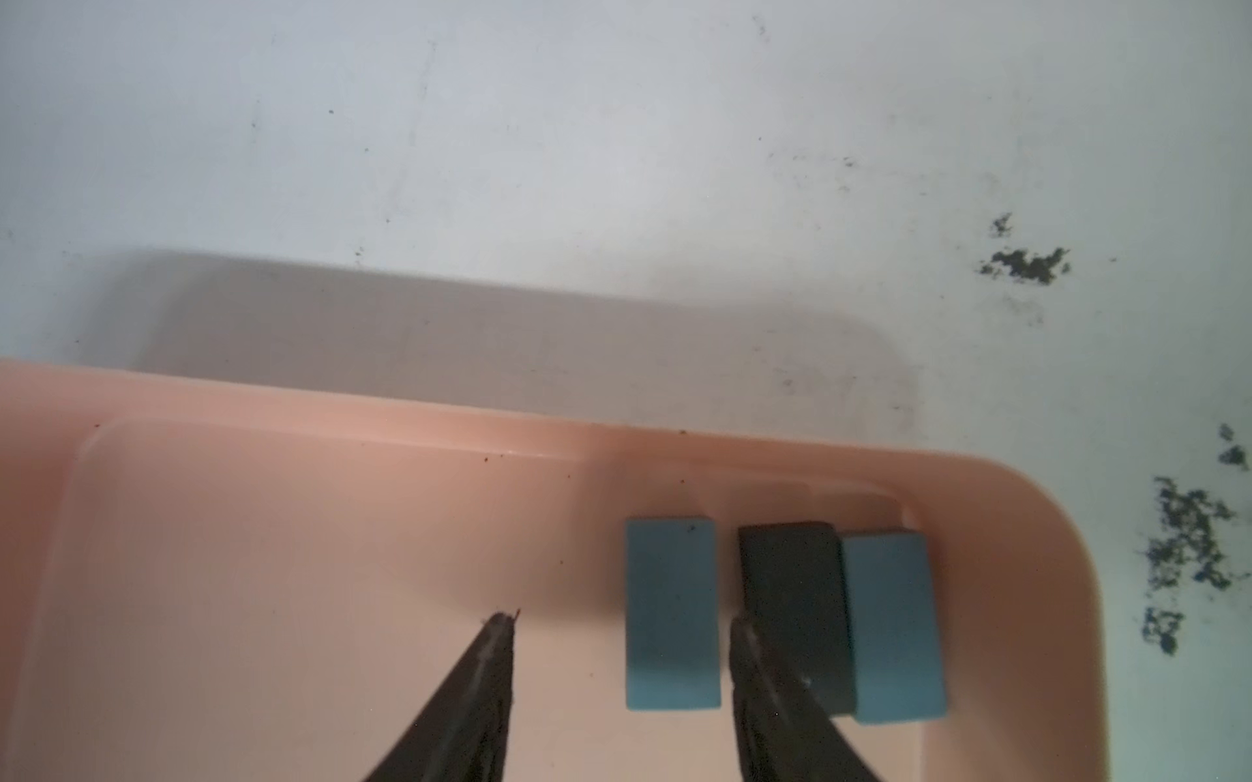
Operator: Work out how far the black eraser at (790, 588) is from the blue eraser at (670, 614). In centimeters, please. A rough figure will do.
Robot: Around 3 cm.
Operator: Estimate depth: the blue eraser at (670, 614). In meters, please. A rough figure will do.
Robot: Looks like 0.12 m.
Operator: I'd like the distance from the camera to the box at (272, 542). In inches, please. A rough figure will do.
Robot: 5 in, roughly.
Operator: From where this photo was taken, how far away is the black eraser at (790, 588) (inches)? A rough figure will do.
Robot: Around 5 in.
